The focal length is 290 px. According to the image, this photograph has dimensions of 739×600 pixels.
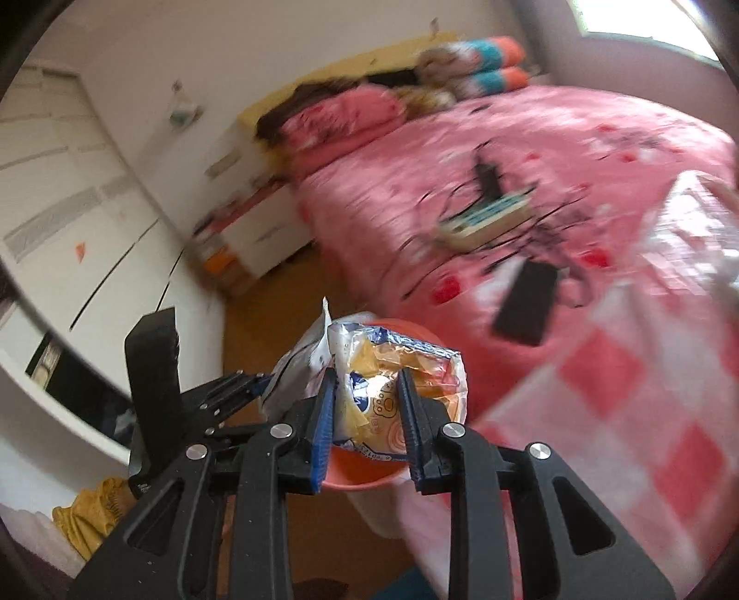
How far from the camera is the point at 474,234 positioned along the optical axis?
1.366ft

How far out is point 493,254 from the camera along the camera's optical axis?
40.0cm

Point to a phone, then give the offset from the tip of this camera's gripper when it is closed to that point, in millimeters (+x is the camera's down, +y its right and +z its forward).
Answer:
(527, 305), offset (-37, 186, 180)

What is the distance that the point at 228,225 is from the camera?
1.48 metres

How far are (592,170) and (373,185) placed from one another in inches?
24.54

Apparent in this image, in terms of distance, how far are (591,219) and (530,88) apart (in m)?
1.69

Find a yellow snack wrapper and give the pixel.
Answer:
[393, 374]

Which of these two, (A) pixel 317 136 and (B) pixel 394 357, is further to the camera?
(A) pixel 317 136

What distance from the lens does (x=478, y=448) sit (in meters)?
0.07

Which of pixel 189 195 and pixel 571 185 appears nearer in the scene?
pixel 571 185

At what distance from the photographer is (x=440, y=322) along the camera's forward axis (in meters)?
0.37

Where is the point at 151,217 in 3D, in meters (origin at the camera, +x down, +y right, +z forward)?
(-0.575, -1.438, 1.376)

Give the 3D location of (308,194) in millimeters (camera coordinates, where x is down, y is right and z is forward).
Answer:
(-512, -293, 1215)

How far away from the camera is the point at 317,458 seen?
0.07 metres

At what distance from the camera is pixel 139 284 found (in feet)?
3.41

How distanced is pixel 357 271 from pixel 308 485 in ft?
2.00

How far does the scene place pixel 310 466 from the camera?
67 millimetres

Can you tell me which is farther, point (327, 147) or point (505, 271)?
point (327, 147)

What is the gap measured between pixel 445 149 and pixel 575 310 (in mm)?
766
